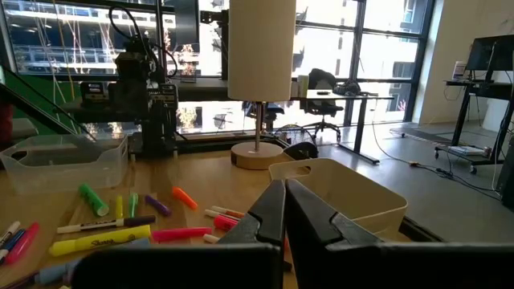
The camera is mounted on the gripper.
In the picture, would the green marker at (99, 205) be moved right or left to get to the orange-capped marker at (179, 193)?
Options: right | left
-> right
Would you say my fingertips are to the left of the purple highlighter at (161, 208)?
Options: Yes | No
-> No
